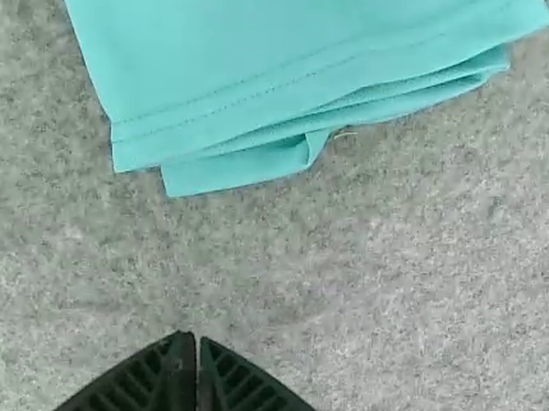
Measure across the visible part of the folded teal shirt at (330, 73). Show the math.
True size ≈ 13.8 cm
Edge pixels: (88, 73), (494, 73)
Apparent size = 494 − 88 = 406 px
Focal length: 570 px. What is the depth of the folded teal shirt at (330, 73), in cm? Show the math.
Distance = focal length × true size ÷ apparent size = 570 × 13.8 ÷ 406 = 19.4 cm
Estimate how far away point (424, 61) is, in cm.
18.6
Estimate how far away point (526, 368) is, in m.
0.26
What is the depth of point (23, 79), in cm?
21.7
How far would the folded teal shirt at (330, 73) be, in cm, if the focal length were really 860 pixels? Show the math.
Distance = focal length × true size ÷ apparent size = 860 × 13.8 ÷ 406 = 29.2 cm
